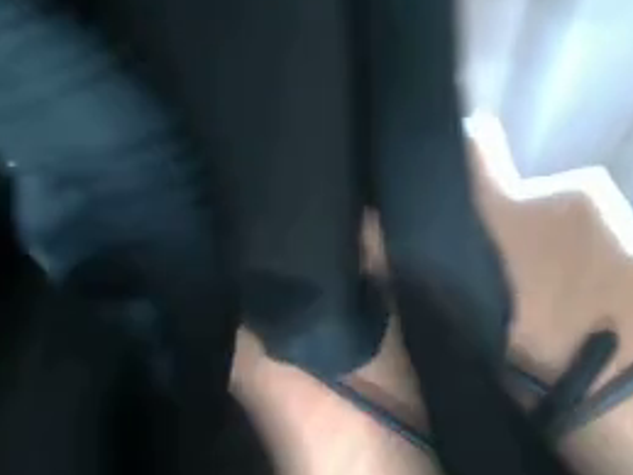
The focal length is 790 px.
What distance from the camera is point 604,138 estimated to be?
1214 millimetres

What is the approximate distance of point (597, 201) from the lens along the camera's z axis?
1.31 m

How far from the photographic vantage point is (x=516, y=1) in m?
1.07

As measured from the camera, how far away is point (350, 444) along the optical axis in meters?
1.18

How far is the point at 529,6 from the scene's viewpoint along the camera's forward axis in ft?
3.52

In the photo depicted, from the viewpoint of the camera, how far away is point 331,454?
3.859 ft

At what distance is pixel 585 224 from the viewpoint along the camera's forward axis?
129.6 centimetres
